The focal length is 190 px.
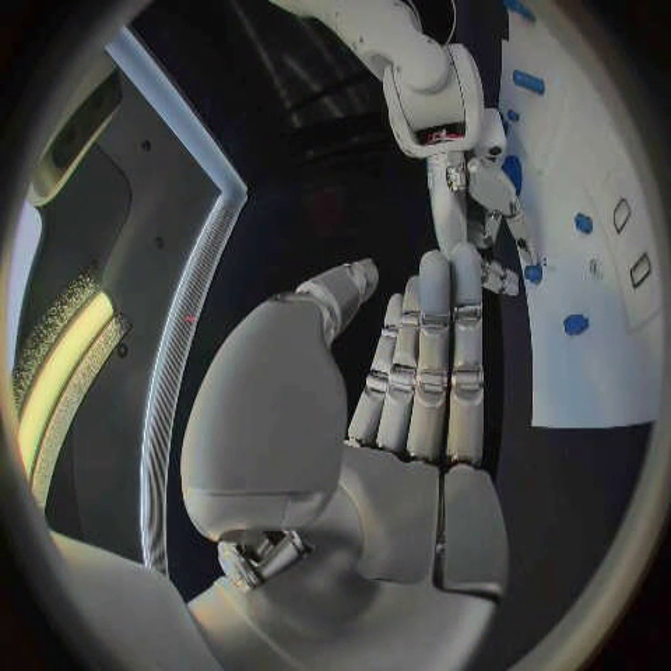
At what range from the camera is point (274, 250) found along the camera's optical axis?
3.174 ft

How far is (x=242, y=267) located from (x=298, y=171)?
734 millimetres

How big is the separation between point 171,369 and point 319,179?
1.33 m

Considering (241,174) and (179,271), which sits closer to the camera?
(179,271)

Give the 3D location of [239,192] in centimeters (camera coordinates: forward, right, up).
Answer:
(135.5, -87.3, 101.5)

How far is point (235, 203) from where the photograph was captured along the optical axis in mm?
1328

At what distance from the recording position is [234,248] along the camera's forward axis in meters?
1.16

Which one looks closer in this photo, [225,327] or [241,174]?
[225,327]

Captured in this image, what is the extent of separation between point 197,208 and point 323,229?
3.540ft

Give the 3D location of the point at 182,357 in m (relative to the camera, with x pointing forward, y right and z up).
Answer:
(0.936, -0.973, -0.110)

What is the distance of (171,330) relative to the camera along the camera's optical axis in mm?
900

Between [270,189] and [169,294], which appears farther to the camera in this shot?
[270,189]

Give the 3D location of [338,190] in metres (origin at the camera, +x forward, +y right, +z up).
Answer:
(0.937, 0.004, 0.645)

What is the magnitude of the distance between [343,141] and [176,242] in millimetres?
1303

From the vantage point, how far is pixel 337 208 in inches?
35.03

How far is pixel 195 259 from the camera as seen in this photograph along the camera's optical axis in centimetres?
105.2

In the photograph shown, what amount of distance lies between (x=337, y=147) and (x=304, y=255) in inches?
32.33

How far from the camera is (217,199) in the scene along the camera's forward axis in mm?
1216

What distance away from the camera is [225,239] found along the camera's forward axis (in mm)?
1241

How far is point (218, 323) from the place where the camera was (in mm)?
956

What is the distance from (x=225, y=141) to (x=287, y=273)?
1.38 meters
